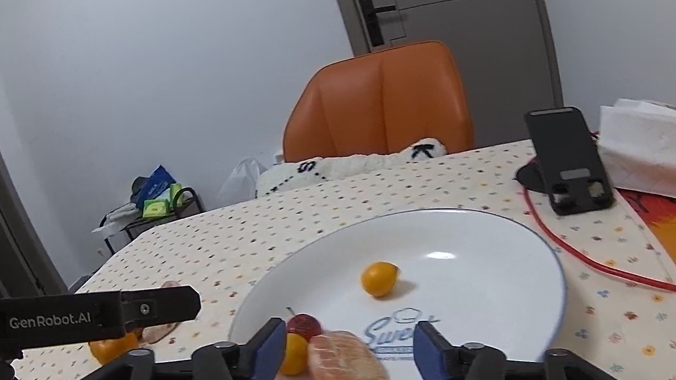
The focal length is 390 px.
If you spun the picture half a turn, which of the peeled grapefruit segment or the kumquat would sit higher in the frame?
the peeled grapefruit segment
Suppose a haze effect is added that grows stronger toward the top of the picture; which of the kumquat or the peeled grapefruit segment looks hazier?
the kumquat
